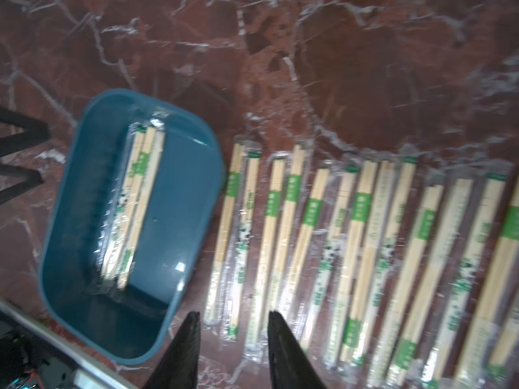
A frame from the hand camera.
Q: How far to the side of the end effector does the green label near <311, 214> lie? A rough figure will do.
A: right: 3 inches
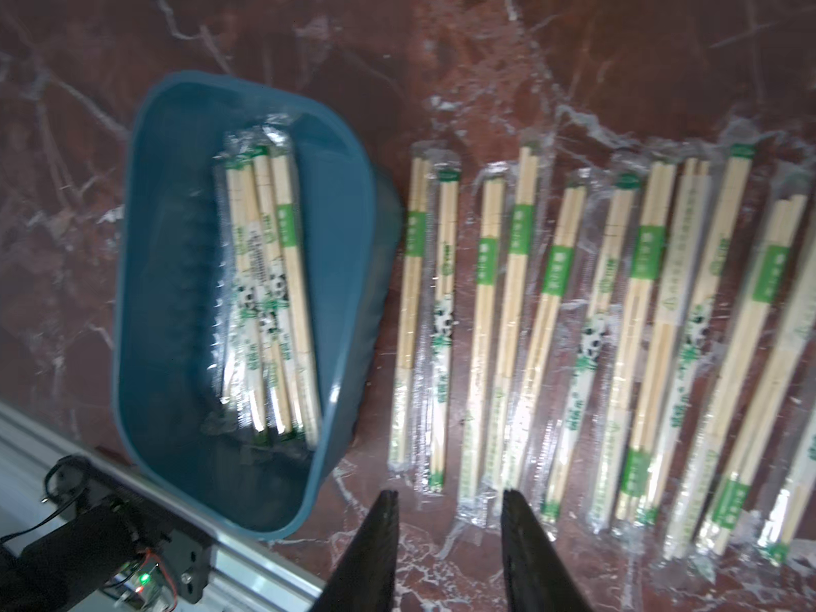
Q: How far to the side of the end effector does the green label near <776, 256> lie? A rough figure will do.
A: right: 6 inches
